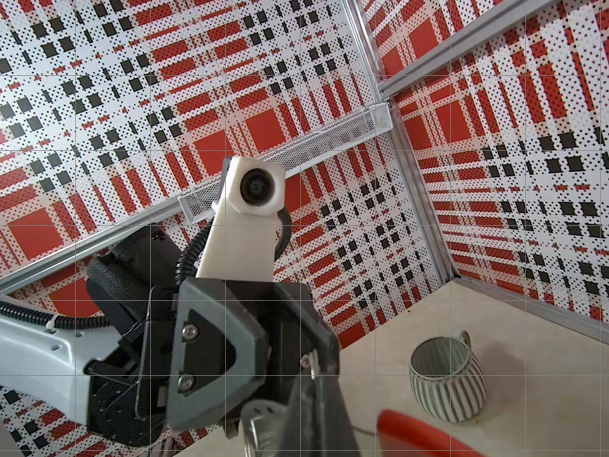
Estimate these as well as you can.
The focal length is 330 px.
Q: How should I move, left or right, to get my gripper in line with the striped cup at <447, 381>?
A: Right.
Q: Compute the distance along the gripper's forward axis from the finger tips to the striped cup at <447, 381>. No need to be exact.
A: Roughly 229 millimetres.
